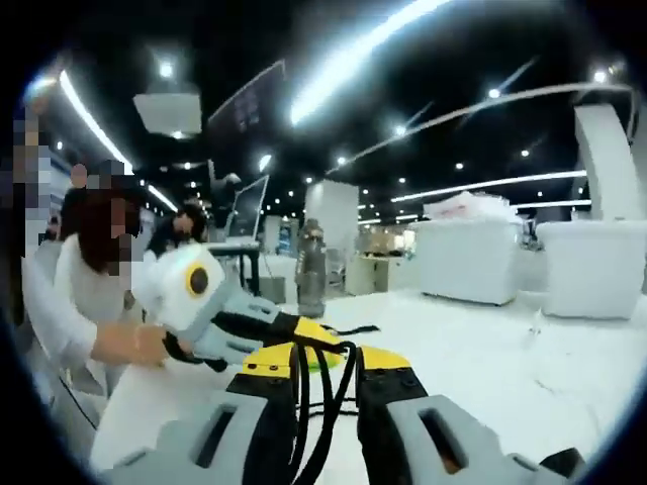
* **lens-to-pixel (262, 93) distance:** 64 centimeters.
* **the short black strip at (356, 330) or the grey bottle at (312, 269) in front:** The short black strip.
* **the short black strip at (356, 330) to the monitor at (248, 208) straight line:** 64 centimeters.
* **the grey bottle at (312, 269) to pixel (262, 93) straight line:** 69 centimeters.
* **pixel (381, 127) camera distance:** 315 centimeters.
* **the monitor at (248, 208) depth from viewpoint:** 81 centimeters.
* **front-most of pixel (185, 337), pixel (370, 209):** Pixel (185, 337).
